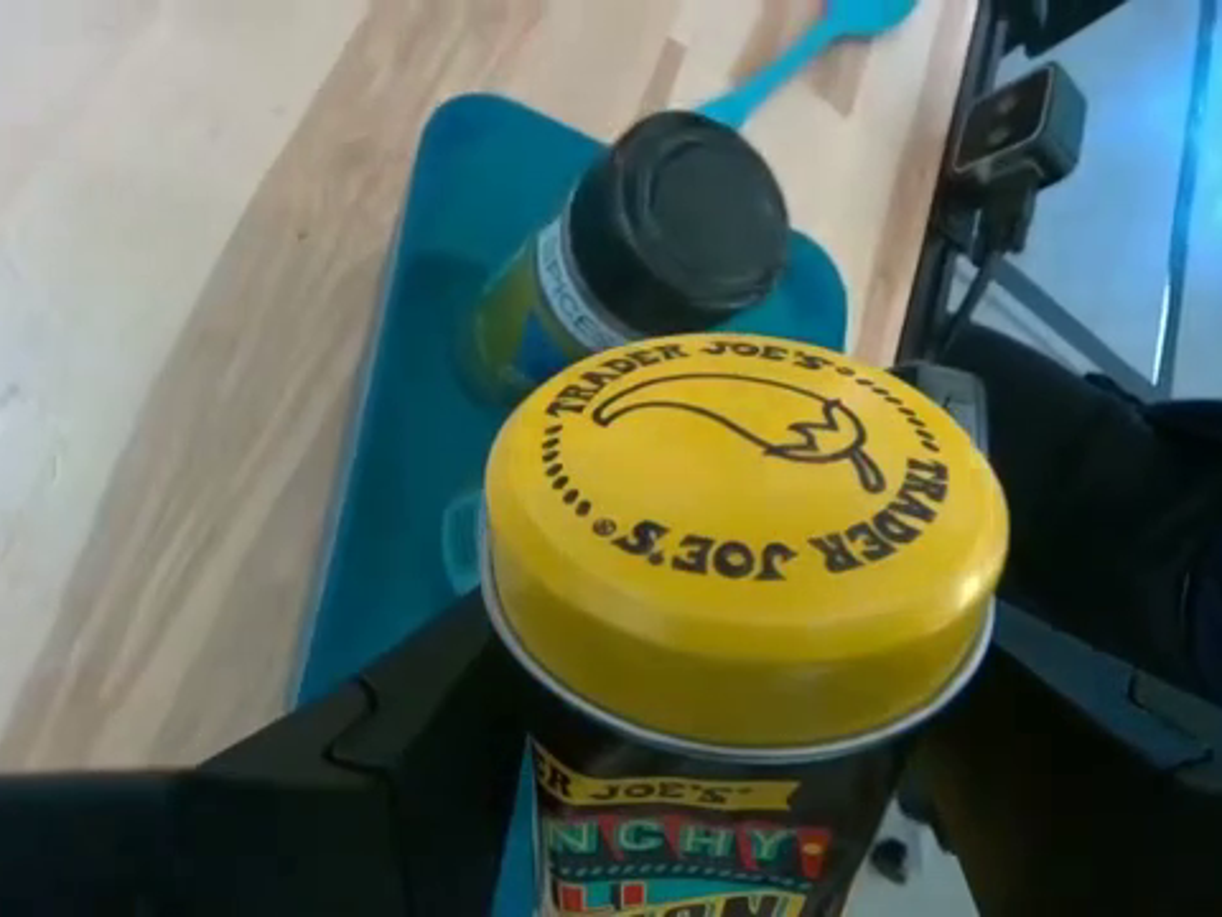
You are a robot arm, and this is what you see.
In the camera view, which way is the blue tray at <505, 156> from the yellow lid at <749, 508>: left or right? Left.
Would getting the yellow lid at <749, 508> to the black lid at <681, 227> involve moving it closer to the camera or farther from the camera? Farther.
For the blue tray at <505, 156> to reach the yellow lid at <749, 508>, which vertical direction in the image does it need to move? Down.
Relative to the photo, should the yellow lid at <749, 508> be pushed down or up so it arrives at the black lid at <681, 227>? Up.
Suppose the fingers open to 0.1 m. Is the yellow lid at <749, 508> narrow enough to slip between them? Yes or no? Yes.
